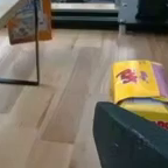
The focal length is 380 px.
How far off is the table at (x=95, y=87) from the point at (x=78, y=89) in cm? The distance is about 2.4 cm.
In the actual world, the point at (x=13, y=96) is how far from the point at (x=74, y=124) in cm? Roughly 10.6 cm.
Which is at a greater distance from the camera, the point at (x=74, y=124) or the point at (x=78, y=89)? That's the point at (x=78, y=89).
The point at (x=19, y=96): less than 100 cm from camera? (yes/no) yes
What's the depth to the table at (x=95, y=87) in cm? 56.0 cm.
